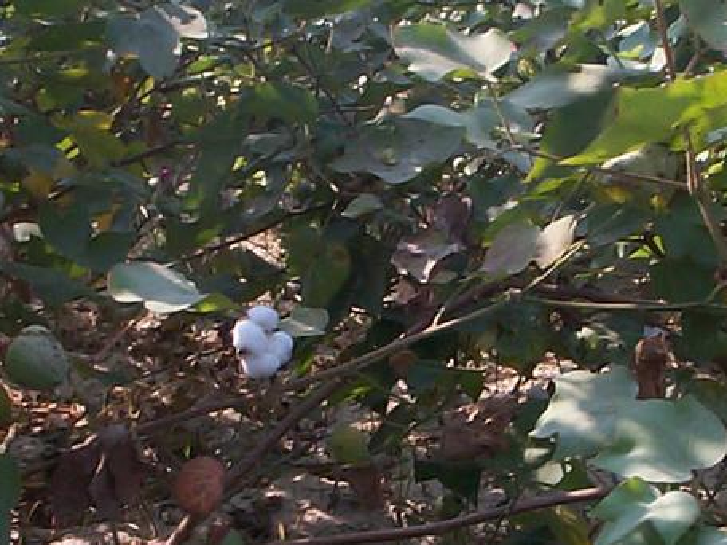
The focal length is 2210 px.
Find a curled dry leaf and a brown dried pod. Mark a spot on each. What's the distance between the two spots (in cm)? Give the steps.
Curled dry leaf: at (96, 477), depth ~ 170.1 cm
Brown dried pod: at (200, 486), depth ~ 173.1 cm
Offset across the image ~ 7.6 cm
Depth offset = 173.1 - 170.1 = 3.0 cm
Total distance = sqrt(offset across the image**2 + depth offset**2) = sqrt(7.6**2 + 3.0**2) = 8.2 cm
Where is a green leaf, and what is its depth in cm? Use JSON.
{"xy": [662, 112], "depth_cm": 143.2}
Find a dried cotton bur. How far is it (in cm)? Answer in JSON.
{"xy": [260, 343], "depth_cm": 162.2}
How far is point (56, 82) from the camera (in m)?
1.988
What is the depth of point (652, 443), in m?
1.422
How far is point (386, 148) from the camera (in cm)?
180.8
